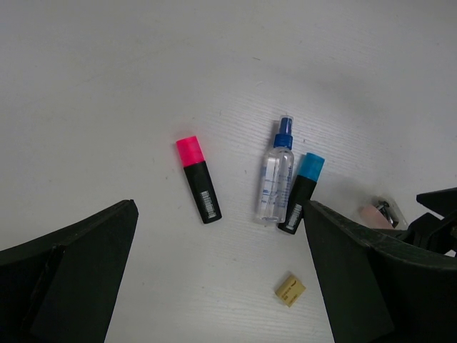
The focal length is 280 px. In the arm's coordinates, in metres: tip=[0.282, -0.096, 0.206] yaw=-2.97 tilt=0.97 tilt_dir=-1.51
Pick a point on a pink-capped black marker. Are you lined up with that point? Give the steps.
Pink-capped black marker: pixel (196, 169)
Spot straight below the gripper: (199, 200)
Offset right in the image ≈ -0.005 m
Offset up in the image ≈ 0.037 m
Image right, in the arm's axes = (cos(yaw), sin(yaw)) = (cos(-2.97), sin(-2.97)) = (-0.985, -0.171)
Image up, in the arm's axes = (-sin(yaw), cos(yaw)) = (0.171, -0.985)
Move = offset right × image right + offset up × image up = -0.005 × (-0.985, -0.171) + 0.037 × (0.171, -0.985) = (0.011, -0.036) m
Target = tip + move = (0.282, -0.096) + (0.011, -0.036) = (0.293, -0.132) m
Distance to move = √(0.011² + (-0.036)²) = 0.038 m
Lined up (within 0.02 m)? 0.038 ≥ 0.02, so no
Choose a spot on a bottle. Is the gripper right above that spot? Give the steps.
Bottle: pixel (278, 162)
Spot straight below the gripper: (199, 200)
Offset right in the image ≈ 0.095 m
Offset up in the image ≈ 0.046 m
Image right, in the arm's axes = (cos(yaw), sin(yaw)) = (cos(-2.97), sin(-2.97)) = (-0.985, -0.171)
Image up, in the arm's axes = (-sin(yaw), cos(yaw)) = (0.171, -0.985)
Move = offset right × image right + offset up × image up = 0.095 × (-0.985, -0.171) + 0.046 × (0.171, -0.985) = (-0.086, -0.062) m
Target = tip + move = (0.282, -0.096) + (-0.086, -0.062) = (0.196, -0.158) m
Distance to move = √((-0.086)² + (-0.062)²) = 0.106 m
Lined up (within 0.02 m)? 0.106 ≥ 0.02, so no
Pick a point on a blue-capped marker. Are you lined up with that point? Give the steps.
Blue-capped marker: pixel (311, 166)
Spot straight below the gripper: (199, 200)
Offset right in the image ≈ 0.141 m
Offset up in the image ≈ 0.044 m
Image right, in the arm's axes = (cos(yaw), sin(yaw)) = (cos(-2.97), sin(-2.97)) = (-0.985, -0.171)
Image up, in the arm's axes = (-sin(yaw), cos(yaw)) = (0.171, -0.985)
Move = offset right × image right + offset up × image up = 0.141 × (-0.985, -0.171) + 0.044 × (0.171, -0.985) = (-0.131, -0.067) m
Target = tip + move = (0.282, -0.096) + (-0.131, -0.067) = (0.151, -0.163) m
Distance to move = √((-0.131)² + (-0.067)²) = 0.147 m
Lined up (within 0.02 m)? 0.147 ≥ 0.02, so no
